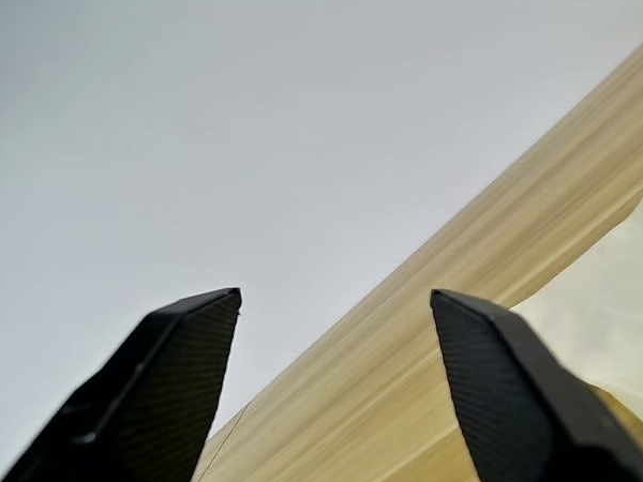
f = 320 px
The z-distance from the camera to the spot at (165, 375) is six centimetres.
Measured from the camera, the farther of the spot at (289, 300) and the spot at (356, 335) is the spot at (289, 300).
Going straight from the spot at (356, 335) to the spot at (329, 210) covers twenty-three centimetres.
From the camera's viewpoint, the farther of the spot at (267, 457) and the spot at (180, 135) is the spot at (180, 135).
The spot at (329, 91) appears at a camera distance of fifty-six centimetres.
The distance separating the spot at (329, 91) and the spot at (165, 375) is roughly fifty-seven centimetres.
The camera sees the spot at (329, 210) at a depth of sixty centimetres.
